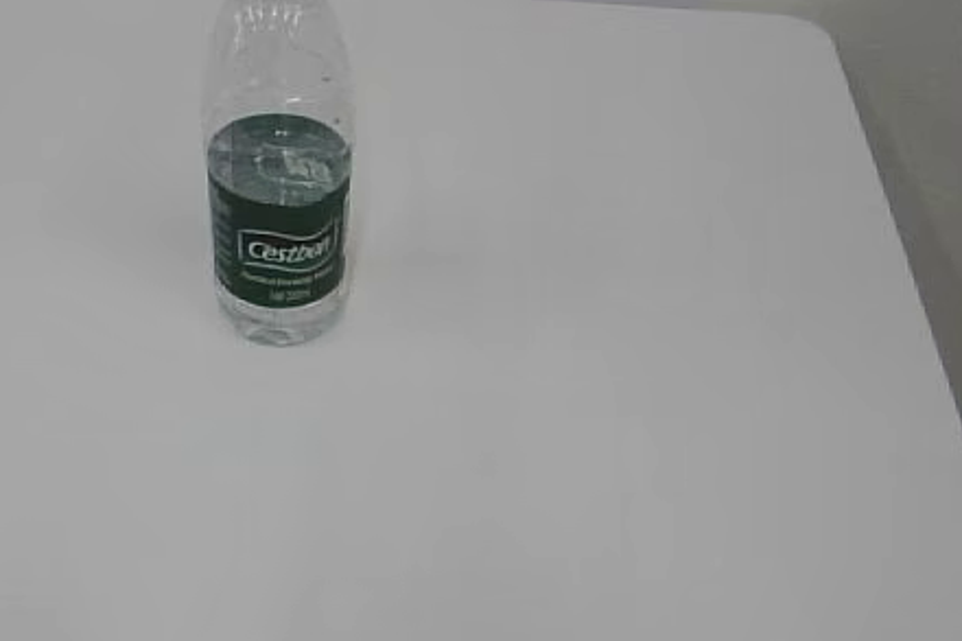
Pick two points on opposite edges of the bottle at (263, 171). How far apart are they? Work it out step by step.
Real size ≈ 5.5 cm
Edges: (208, 171), (348, 171)
Size in the image = 348 − 208 = 140 px
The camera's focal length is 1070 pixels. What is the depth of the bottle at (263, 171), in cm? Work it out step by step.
Distance from the camera = focal length × real size ÷ size in the image = 1070 × 5.5 ÷ 140 = 42.0 cm
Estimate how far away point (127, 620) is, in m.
0.390
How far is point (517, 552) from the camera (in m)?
0.412
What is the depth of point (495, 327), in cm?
48.9
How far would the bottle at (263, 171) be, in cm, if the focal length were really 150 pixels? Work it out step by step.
Distance from the camera = focal length × real size ÷ size in the image = 150 × 5.5 ÷ 140 = 5.9 cm
